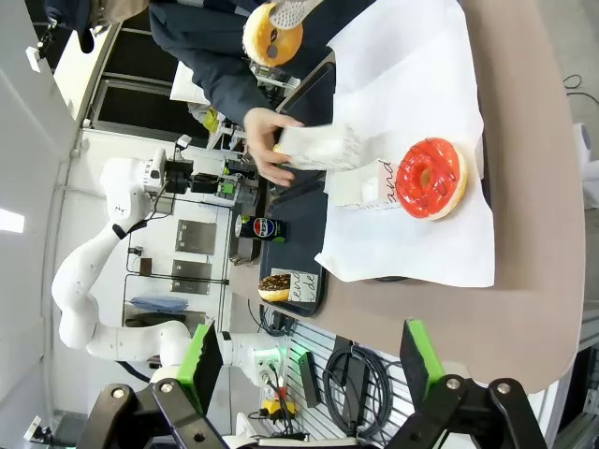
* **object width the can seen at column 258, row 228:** 0.051 m
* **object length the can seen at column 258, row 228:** 0.119 m
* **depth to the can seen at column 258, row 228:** 0.758 m
